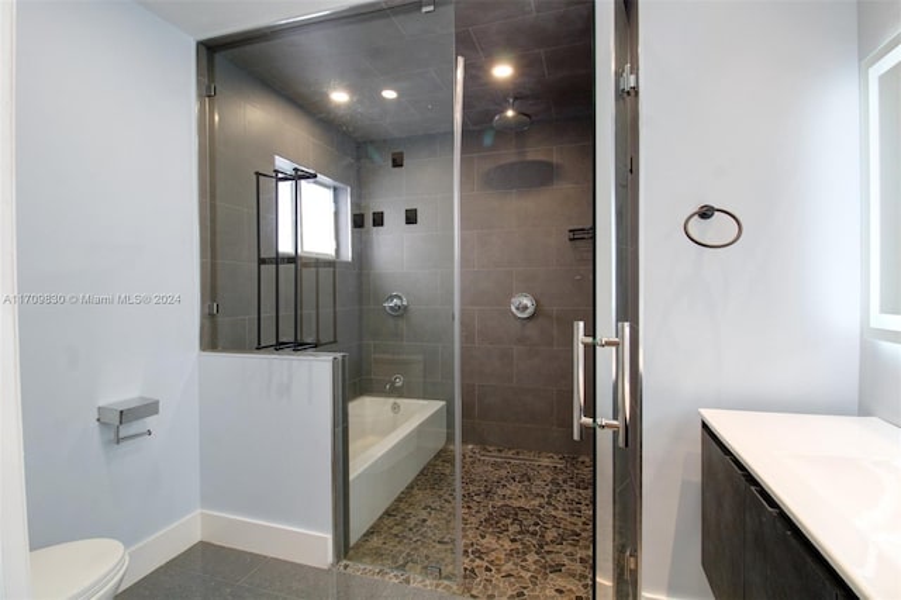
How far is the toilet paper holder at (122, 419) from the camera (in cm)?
175.5
